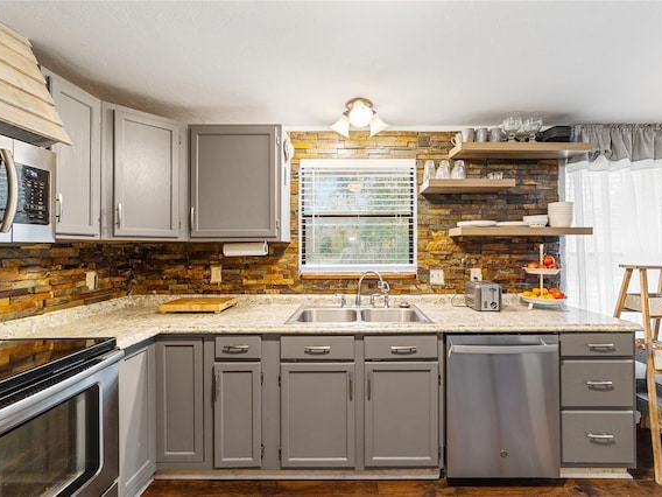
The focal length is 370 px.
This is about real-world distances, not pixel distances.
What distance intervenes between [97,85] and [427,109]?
202cm

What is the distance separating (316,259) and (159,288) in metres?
1.21

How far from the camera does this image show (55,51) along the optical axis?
5.99ft

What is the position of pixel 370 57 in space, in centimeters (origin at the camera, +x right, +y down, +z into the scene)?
(19, -94, 182)

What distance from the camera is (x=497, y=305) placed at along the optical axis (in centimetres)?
234

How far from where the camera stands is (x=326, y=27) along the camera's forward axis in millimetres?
1587

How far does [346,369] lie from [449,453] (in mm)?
714

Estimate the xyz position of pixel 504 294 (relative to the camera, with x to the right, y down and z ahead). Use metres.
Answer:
(1.30, 0.35, 2.72)

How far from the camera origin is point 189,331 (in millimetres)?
2029

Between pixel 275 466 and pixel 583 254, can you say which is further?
pixel 583 254

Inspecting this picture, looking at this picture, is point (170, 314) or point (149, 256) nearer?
point (170, 314)

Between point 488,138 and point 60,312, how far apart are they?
2892mm

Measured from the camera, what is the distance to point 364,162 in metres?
2.79

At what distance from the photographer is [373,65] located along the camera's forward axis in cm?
189

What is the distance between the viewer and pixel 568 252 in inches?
108

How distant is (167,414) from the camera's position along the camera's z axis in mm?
2051

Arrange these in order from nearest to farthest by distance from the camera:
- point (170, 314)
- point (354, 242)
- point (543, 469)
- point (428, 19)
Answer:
1. point (428, 19)
2. point (543, 469)
3. point (170, 314)
4. point (354, 242)

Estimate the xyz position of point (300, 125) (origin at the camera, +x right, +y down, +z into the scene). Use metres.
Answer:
(-0.23, -0.92, 2.75)

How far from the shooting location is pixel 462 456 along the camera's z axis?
1.97m

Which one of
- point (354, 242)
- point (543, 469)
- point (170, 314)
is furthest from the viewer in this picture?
point (354, 242)

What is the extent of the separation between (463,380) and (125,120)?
95.6 inches

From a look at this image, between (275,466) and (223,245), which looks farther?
(223,245)

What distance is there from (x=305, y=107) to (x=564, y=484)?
8.86 feet
